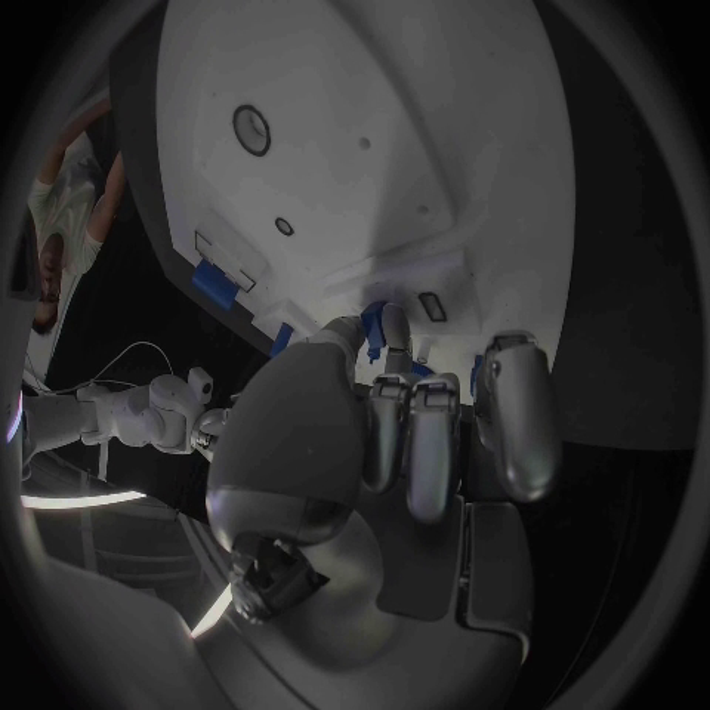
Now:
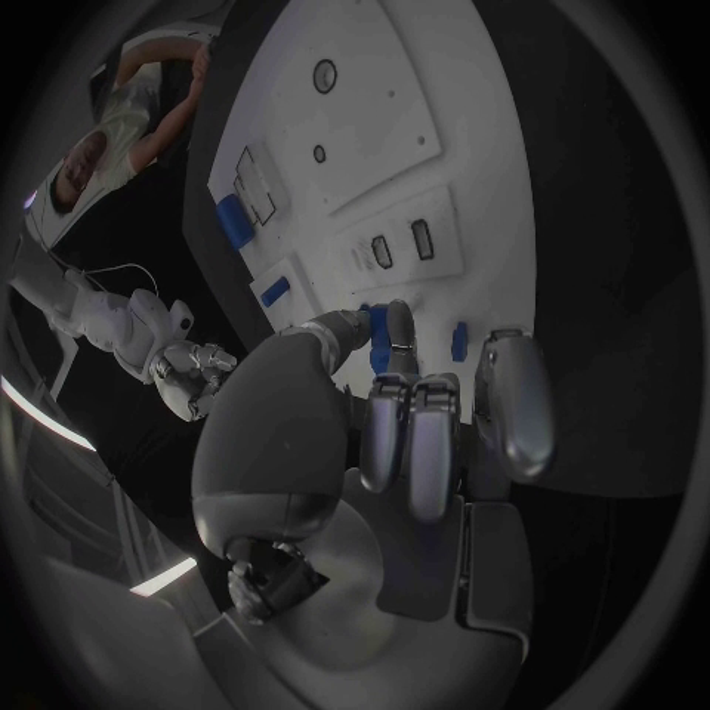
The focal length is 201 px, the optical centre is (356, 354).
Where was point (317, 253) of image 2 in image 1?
[313, 301]
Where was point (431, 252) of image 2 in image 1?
[442, 315]
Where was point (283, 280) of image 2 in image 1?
[285, 325]
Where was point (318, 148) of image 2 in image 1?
[280, 221]
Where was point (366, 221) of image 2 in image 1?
[362, 288]
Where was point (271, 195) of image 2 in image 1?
[245, 270]
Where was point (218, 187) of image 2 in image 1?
[184, 249]
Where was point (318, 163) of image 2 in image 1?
[286, 235]
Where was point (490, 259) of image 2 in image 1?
[510, 314]
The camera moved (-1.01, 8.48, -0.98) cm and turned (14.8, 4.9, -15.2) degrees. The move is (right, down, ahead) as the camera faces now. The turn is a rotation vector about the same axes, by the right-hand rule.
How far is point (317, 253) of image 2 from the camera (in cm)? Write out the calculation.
Same point in image 1: (313, 301)
Lens distortion: too large to triangulate
Depth ≈ 20.8 cm
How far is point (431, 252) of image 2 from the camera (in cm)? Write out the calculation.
Same point in image 1: (442, 315)
Lens distortion: too large to triangulate
Depth ≈ 13.2 cm
